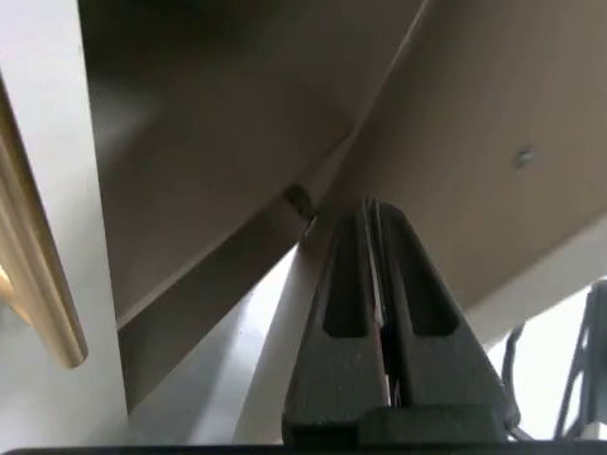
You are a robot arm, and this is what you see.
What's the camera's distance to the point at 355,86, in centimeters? 50.3
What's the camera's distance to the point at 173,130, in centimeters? 44.7
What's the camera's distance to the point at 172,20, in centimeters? 55.6
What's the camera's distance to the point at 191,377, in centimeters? 70.2
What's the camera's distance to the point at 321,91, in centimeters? 53.5
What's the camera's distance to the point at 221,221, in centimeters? 40.0
